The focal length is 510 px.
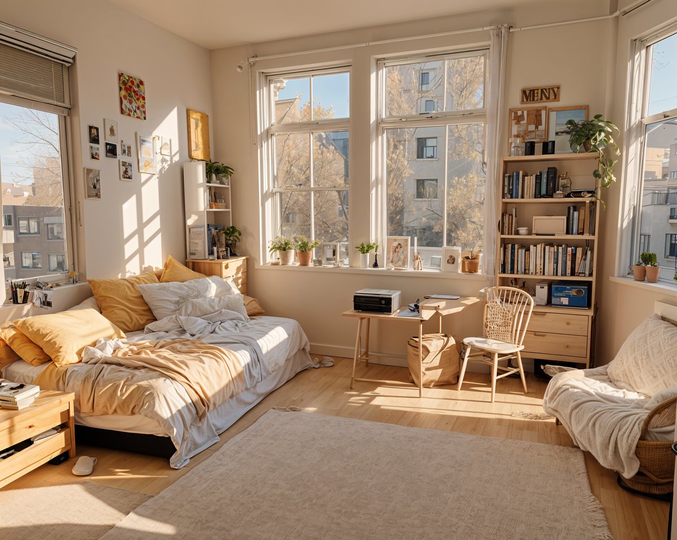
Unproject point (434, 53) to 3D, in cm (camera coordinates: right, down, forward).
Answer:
(87, -197, 459)

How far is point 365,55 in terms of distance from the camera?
4703 mm

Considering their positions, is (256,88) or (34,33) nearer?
(34,33)

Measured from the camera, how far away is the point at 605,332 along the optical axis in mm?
4176

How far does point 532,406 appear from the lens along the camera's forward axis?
147 inches

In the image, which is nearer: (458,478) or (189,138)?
(458,478)

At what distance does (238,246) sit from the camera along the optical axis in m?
5.43

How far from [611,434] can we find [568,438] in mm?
658

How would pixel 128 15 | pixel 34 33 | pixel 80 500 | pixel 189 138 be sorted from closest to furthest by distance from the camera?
1. pixel 80 500
2. pixel 34 33
3. pixel 128 15
4. pixel 189 138

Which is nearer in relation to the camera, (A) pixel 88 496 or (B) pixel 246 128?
(A) pixel 88 496

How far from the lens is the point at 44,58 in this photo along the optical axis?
3584mm

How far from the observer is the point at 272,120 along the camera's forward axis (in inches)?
208

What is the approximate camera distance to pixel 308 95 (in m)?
5.11

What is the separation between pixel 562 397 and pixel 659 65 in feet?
8.31

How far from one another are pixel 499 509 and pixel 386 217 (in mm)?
2990

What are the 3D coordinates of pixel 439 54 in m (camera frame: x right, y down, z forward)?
(0.92, -1.95, 4.58)

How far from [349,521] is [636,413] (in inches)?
62.4

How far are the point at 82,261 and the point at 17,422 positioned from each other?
64.1 inches

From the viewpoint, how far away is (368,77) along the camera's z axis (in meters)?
4.71

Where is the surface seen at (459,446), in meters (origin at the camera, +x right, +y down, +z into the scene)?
(0.74, 1.08, 3.09)

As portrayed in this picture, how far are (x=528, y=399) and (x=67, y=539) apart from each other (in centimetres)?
314

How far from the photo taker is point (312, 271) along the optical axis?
5074mm

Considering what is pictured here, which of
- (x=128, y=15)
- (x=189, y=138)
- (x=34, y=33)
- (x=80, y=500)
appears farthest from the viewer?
(x=189, y=138)
